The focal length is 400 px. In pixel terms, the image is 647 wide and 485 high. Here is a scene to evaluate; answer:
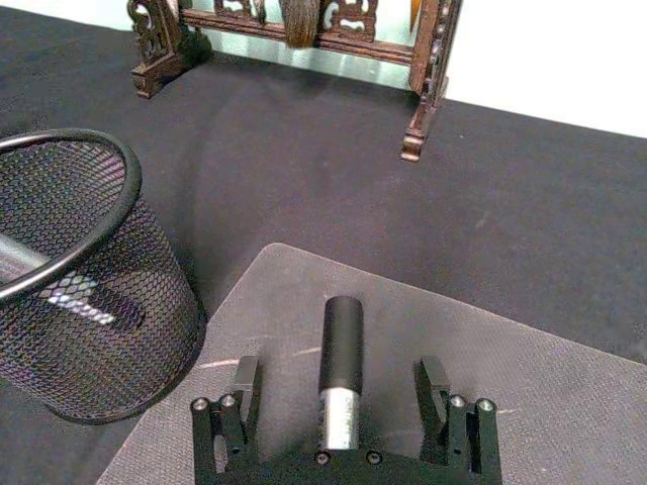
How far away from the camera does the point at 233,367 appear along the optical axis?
192 mm

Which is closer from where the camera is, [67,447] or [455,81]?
[67,447]

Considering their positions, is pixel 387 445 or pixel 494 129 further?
pixel 494 129

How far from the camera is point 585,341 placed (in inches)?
7.81

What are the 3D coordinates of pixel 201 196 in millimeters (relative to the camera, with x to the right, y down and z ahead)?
(-83, -32, 277)

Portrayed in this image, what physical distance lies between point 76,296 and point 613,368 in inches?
9.05

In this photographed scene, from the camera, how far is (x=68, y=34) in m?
0.463

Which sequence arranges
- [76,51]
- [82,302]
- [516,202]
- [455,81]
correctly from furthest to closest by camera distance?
[76,51] → [455,81] → [516,202] → [82,302]

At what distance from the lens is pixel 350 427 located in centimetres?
16.2

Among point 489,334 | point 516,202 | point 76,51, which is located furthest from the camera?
point 76,51

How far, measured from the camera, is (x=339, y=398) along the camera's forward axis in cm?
16.7

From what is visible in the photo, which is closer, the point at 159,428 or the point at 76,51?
the point at 159,428

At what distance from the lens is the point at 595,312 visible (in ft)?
0.685

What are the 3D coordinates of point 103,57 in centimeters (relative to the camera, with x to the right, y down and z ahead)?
(-23.3, -19.9, 42.3)

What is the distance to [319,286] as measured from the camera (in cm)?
22.4

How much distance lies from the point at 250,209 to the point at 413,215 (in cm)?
10.8

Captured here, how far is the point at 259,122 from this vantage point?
33.6 cm

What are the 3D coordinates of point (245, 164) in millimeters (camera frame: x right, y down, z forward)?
(-57, -59, 300)

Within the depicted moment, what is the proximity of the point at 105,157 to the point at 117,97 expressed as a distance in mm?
257

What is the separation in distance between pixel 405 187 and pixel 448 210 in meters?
0.034

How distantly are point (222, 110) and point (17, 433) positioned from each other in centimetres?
27.2

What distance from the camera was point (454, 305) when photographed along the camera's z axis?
0.213 m

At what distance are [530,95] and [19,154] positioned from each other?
347 mm
